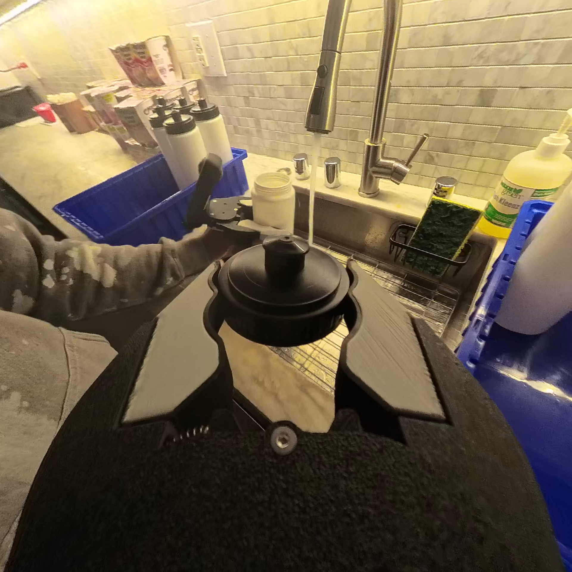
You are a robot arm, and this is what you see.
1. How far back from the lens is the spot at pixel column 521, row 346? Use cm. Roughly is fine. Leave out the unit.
33
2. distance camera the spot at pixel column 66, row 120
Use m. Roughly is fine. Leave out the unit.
1.38
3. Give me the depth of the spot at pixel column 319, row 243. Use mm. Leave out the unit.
759
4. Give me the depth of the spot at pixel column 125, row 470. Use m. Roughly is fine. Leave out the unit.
0.05
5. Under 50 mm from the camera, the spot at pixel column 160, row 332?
no
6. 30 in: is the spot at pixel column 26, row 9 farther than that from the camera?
yes
